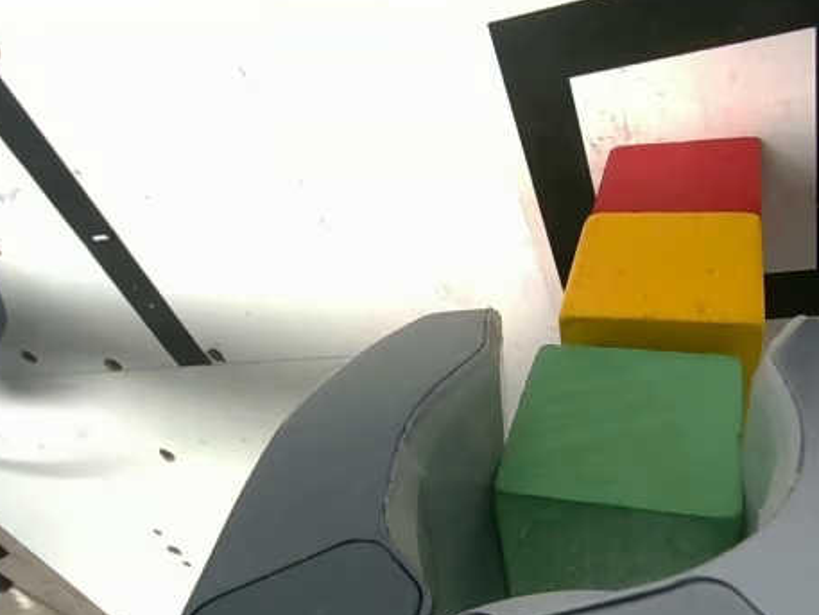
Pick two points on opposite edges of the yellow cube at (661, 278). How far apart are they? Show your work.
Physical size ≈ 4.1 cm
Endpoints: (574, 260), (763, 301)
Size in pixels = √((763 − 574)² + (301 − 260)²) = 193 px
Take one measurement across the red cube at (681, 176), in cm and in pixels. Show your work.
Physical size ≈ 4.0 cm
Endpoints: (603, 176), (760, 176)
Size in pixels = 760 − 603 = 157 px
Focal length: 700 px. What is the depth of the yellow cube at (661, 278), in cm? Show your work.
Distance from the camera = focal length × physical size ÷ size in pixels = 700 × 4.1 ÷ 193 = 14.9 cm
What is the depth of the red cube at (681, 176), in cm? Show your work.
Distance from the camera = focal length × physical size ÷ size in pixels = 700 × 4.0 ÷ 157 = 17.8 cm
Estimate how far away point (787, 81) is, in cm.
17.6
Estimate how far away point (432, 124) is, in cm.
20.8
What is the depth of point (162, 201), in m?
0.255
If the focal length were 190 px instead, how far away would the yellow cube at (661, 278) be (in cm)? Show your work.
Distance from the camera = focal length × physical size ÷ size in pixels = 190 × 4.1 ÷ 193 = 4.0 cm
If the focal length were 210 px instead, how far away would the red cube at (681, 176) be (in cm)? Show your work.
Distance from the camera = focal length × physical size ÷ size in pixels = 210 × 4.0 ÷ 157 = 5.4 cm
